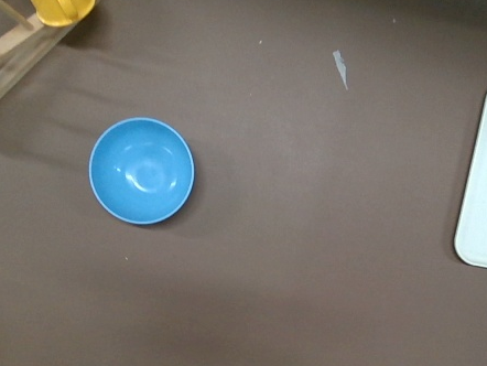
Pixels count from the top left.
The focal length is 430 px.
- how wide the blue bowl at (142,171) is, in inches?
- 5.3 inches.
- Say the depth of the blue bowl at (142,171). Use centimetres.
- 58.1 centimetres.
